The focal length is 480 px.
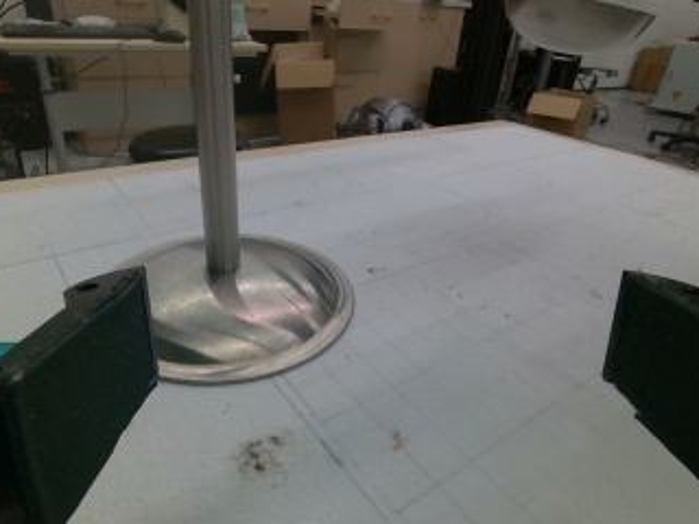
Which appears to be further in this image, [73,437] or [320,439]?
[320,439]

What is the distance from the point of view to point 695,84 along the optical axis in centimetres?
363.3

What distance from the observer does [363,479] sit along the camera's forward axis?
0.18 meters

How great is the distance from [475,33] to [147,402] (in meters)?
2.93

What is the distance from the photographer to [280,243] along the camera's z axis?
333 mm

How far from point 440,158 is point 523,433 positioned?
0.41 meters

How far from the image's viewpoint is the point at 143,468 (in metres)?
0.17

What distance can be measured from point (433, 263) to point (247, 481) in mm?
205

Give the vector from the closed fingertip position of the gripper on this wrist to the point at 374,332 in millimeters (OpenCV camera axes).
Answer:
(8, 31, 146)

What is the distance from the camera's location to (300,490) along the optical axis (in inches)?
6.81

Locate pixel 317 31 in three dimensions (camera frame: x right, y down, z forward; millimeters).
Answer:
(-188, -1344, 2749)

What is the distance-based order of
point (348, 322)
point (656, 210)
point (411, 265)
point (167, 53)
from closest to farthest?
point (348, 322)
point (411, 265)
point (656, 210)
point (167, 53)

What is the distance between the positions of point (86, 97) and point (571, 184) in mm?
1863

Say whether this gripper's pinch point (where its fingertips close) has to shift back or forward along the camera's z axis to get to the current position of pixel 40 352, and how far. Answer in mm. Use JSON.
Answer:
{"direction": "back", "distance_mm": 55}

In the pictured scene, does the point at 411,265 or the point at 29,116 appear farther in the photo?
the point at 29,116

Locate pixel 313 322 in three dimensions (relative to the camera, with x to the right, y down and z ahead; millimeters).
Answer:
(-20, 33, 260)

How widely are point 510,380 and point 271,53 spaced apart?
2.49 metres

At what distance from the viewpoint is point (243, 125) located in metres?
2.58

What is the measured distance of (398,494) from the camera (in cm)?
17.5

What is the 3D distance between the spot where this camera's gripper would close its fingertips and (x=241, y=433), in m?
0.11

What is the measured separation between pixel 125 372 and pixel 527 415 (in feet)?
0.62

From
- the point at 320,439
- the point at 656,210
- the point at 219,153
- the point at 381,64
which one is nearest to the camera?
the point at 320,439

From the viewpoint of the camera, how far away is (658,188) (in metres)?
0.54

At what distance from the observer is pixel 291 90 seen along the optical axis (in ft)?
7.61

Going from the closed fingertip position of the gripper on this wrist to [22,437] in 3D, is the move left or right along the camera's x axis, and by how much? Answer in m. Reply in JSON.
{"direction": "left", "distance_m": 0.044}

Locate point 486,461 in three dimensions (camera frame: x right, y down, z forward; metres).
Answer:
(0.055, 0.080, 0.192)
